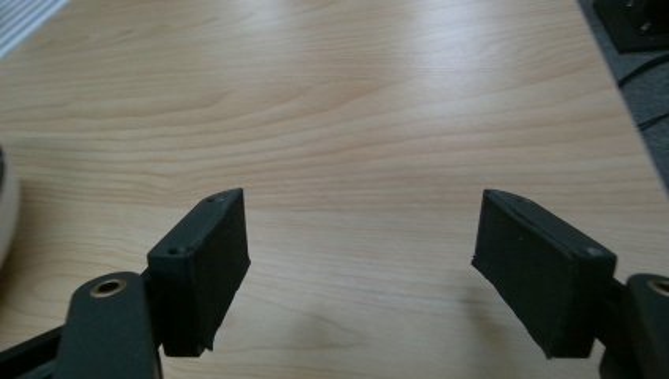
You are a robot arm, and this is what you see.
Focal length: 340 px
please estimate depth for point (415, 160)
Give it in mm. Number only.
150
How far is point (406, 48) from me, looking through this camera? Give it in mm. Number only.
199
Tell me how far into the scene point (368, 362) sits, measured from the camera. Give it in mm. Number only.
108
Which object lies further away from the lens, point (437, 264) or point (85, 37)?
point (85, 37)
Compute the depth of point (257, 108) in camera coordinates. Give it in mm. Number only.
196
How much distance separates the camera from point (565, 198)? Give it in mm. Number only.
126
